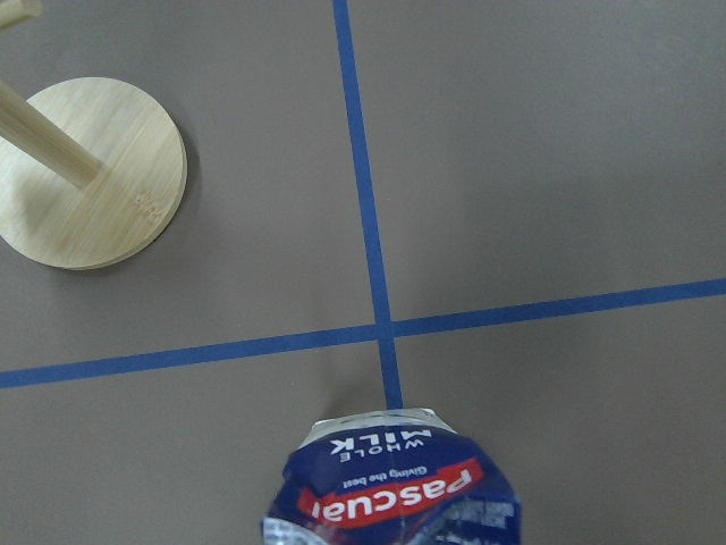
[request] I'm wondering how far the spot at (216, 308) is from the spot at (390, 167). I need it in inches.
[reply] My estimate is 6 inches.
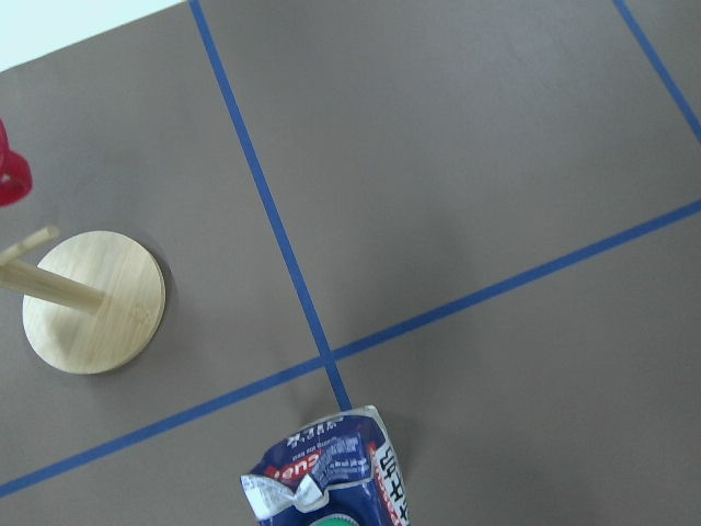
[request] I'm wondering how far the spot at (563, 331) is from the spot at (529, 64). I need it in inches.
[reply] My estimate is 10 inches.
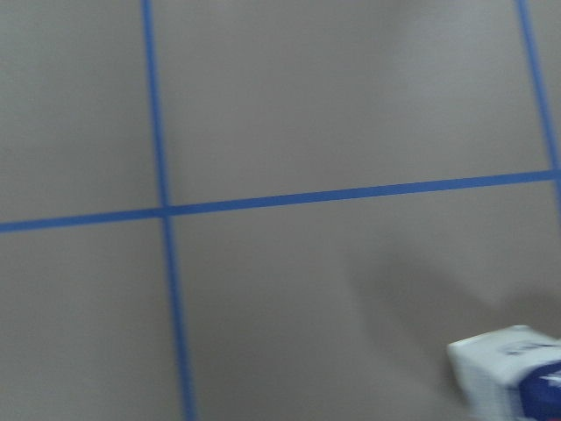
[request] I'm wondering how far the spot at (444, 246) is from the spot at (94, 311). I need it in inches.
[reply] My estimate is 14 inches.
